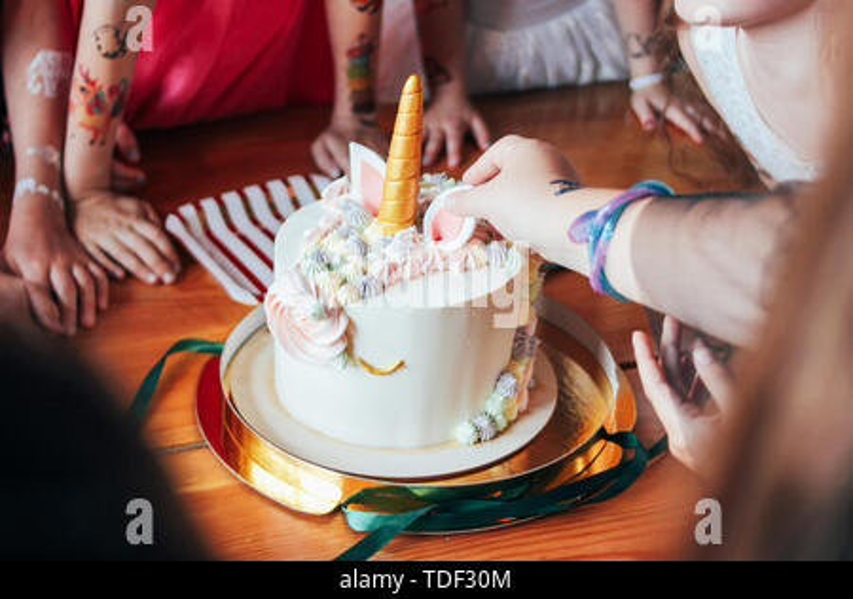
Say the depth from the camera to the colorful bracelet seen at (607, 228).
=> Depth: 67.8 centimeters.
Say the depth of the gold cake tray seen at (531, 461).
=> Depth: 83.8 centimeters.
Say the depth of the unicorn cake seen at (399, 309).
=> Depth: 78.4 centimeters.
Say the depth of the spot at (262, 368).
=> Depth: 89.6 centimeters.
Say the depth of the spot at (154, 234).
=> Depth: 100.2 centimeters.
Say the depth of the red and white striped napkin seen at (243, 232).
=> Depth: 100.5 centimeters.
